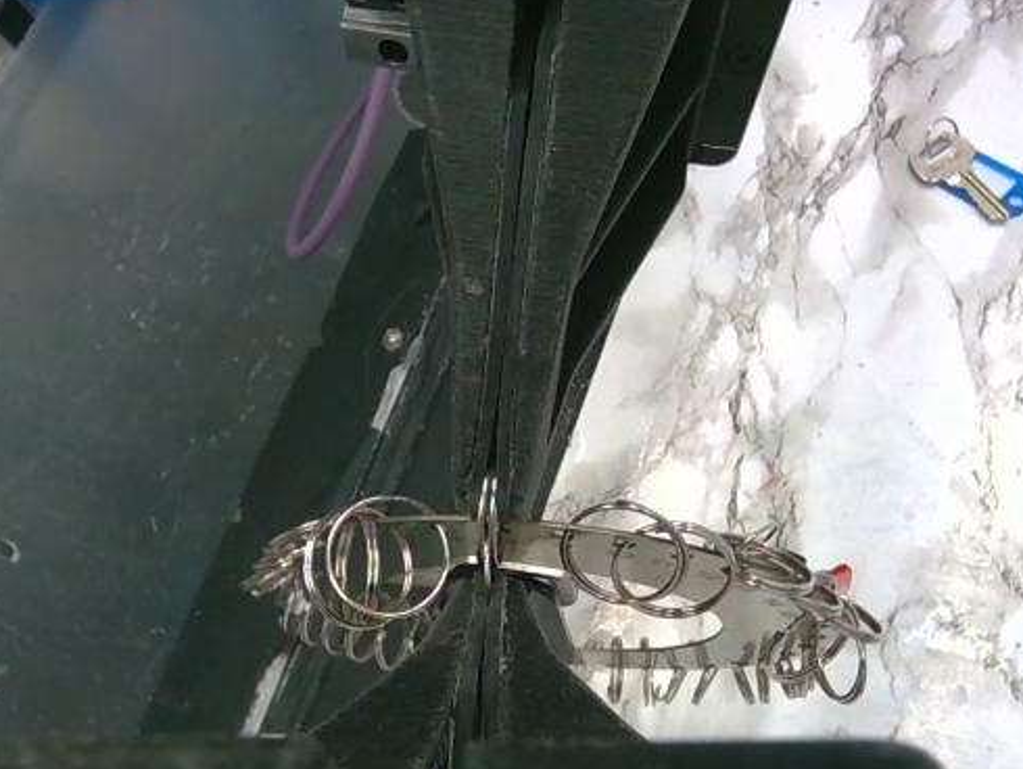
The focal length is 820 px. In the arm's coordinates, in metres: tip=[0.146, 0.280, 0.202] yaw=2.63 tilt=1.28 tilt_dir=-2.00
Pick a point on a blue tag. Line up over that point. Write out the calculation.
Blue tag: pixel (1019, 195)
Spot straight below the gripper: (494, 602)
Gap right in the image ≈ 0.179 m
Gap up in the image ≈ 0.214 m
Image right, in the arm's axes = (cos(yaw), sin(yaw)) = (cos(2.63), sin(2.63)) = (-0.872, 0.490)
Image up, in the arm's axes = (-sin(yaw), cos(yaw)) = (-0.490, -0.872)
Move = gap right × image right + gap up × image up = 0.179 × (-0.872, 0.490) + 0.214 × (-0.490, -0.872) = (-0.261, -0.099) m
New position = tip + move = (0.146, 0.280) + (-0.261, -0.099) = (-0.115, 0.181) m
Length of the move = √((-0.261)² + (-0.099)²) = 0.279 m
Already lined up (within 0.02 m)? 0.279 ≥ 0.02, so no
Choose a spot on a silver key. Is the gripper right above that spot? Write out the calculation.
Silver key: pixel (946, 155)
Spot straight below the gripper: (494, 602)
Gap right in the image ≈ 0.155 m
Gap up in the image ≈ 0.243 m
Image right, in the arm's axes = (cos(yaw), sin(yaw)) = (cos(2.63), sin(2.63)) = (-0.872, 0.490)
Image up, in the arm's axes = (-sin(yaw), cos(yaw)) = (-0.490, -0.872)
Move = gap right × image right + gap up × image up = 0.155 × (-0.872, 0.490) + 0.243 × (-0.490, -0.872) = (-0.254, -0.136) m
New position = tip + move = (0.146, 0.280) + (-0.254, -0.136) = (-0.108, 0.144) m
Length of the move = √((-0.254)² + (-0.136)²) = 0.288 m
Lined up (within 0.02 m)? 0.288 ≥ 0.02, so no
